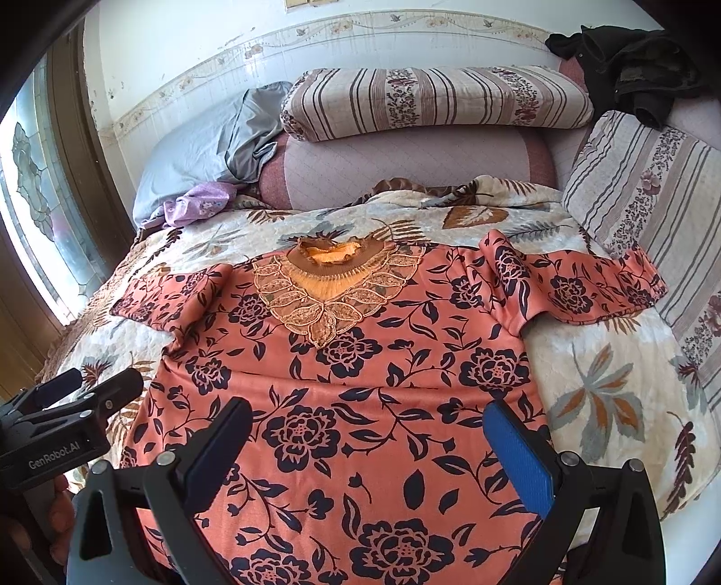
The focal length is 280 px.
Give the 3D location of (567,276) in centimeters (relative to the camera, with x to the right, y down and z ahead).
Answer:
(30.4, -6.1, 33.4)

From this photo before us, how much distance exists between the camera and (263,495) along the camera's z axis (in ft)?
0.631

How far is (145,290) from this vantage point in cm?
47.5

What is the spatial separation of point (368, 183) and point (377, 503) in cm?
61.9

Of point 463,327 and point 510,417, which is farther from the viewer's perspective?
point 463,327

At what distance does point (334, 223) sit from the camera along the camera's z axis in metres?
0.539

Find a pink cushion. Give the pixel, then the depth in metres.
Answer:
(406,167), 0.564 metres

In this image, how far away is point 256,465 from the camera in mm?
213

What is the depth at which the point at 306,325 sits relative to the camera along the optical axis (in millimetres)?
347

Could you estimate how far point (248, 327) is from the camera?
35.5 centimetres

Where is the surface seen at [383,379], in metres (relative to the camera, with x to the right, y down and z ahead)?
(0.018, 0.063, 0.276)

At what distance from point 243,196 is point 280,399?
61.6cm

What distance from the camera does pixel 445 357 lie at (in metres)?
0.285

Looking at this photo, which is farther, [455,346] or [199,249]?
[199,249]

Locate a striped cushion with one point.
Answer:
(649, 189)

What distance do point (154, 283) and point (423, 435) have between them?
1.983 feet

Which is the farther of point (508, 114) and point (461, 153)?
point (461, 153)

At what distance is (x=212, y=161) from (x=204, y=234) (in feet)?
0.711

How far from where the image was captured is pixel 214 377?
0.278 metres
